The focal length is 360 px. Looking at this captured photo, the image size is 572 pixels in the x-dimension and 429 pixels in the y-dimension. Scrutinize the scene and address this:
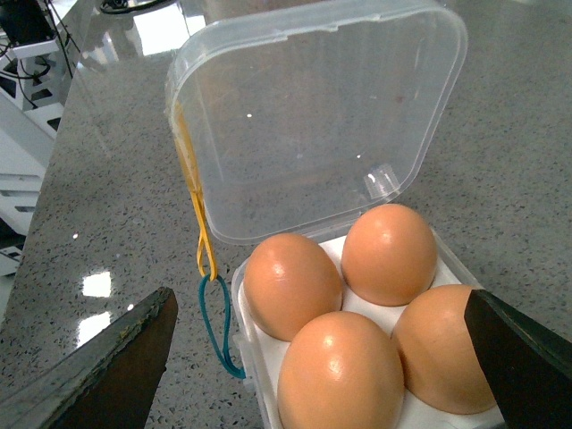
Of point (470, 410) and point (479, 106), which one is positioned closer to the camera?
point (470, 410)

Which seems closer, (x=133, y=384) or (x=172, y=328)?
(x=133, y=384)

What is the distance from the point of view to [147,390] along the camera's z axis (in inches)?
3.39

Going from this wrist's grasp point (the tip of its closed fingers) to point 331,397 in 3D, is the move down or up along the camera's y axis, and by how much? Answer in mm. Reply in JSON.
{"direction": "down", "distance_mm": 30}

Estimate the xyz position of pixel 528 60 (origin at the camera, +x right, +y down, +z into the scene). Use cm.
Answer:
(27.6, -18.1, 40.2)

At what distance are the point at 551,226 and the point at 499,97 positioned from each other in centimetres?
17.9

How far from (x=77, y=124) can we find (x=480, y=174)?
0.386 m

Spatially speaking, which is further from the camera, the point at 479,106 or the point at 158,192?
the point at 479,106

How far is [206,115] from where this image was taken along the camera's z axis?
0.388ft

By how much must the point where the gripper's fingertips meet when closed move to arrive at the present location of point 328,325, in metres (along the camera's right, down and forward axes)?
(0.006, 0.013, 0.017)

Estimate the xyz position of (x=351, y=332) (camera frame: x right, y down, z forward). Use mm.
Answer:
(21, 37, 114)

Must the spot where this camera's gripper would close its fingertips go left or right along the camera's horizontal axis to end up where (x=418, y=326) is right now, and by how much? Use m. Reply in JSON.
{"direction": "right", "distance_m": 0.037}

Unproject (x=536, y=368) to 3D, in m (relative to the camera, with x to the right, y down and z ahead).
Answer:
(0.053, 0.032, 0.075)

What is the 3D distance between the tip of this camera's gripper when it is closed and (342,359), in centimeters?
2.4

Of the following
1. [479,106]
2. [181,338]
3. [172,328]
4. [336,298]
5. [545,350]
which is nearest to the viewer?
[545,350]

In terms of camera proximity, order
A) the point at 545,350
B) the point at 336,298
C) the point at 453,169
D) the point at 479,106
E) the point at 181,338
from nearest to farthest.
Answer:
the point at 545,350, the point at 336,298, the point at 181,338, the point at 453,169, the point at 479,106

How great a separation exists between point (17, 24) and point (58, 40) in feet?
0.291

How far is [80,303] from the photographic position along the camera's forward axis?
20.7cm

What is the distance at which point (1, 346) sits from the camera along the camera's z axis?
0.628 feet

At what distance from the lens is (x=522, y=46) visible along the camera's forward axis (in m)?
0.432

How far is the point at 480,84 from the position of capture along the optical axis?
14.47 inches

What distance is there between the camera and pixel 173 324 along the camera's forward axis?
100mm

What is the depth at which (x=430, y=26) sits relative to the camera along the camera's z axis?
0.358ft

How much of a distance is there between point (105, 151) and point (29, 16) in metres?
0.793

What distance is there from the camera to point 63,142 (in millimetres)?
345

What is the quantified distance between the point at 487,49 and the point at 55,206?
1.623 ft

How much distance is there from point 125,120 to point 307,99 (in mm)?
299
